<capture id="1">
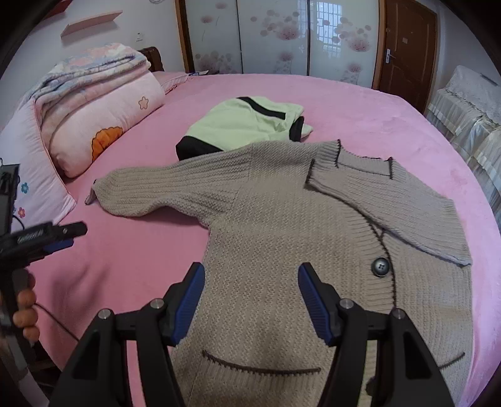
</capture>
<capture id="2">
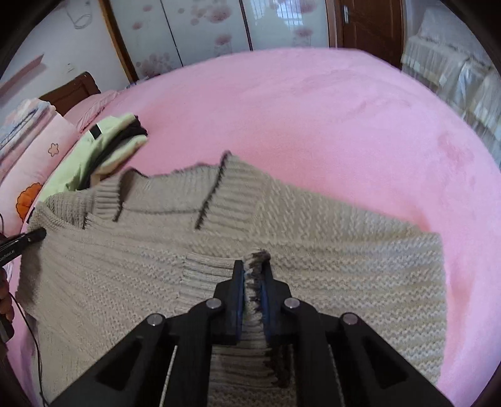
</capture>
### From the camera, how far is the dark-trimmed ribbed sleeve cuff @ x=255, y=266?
The camera sees the dark-trimmed ribbed sleeve cuff @ x=255, y=266 at a depth of 4.6 in.

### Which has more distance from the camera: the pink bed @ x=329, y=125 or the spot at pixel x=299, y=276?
For the spot at pixel x=299, y=276 versus the pink bed @ x=329, y=125, the deeper object is the pink bed @ x=329, y=125.

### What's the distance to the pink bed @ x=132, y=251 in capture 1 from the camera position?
The depth of the pink bed @ x=132, y=251 in capture 1 is 10.5 in.

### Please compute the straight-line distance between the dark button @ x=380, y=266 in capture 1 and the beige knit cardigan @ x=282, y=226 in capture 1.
Measured point to point, the dark button @ x=380, y=266 in capture 1 and the beige knit cardigan @ x=282, y=226 in capture 1 are 6.3 in apart.

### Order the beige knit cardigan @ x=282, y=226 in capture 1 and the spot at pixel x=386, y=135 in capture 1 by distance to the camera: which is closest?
Of the beige knit cardigan @ x=282, y=226 in capture 1 and the spot at pixel x=386, y=135 in capture 1, the one in front from the camera's view is the beige knit cardigan @ x=282, y=226 in capture 1.

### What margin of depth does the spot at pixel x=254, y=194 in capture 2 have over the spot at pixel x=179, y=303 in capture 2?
The spot at pixel x=254, y=194 in capture 2 is farther from the camera than the spot at pixel x=179, y=303 in capture 2 by 1.5 in.

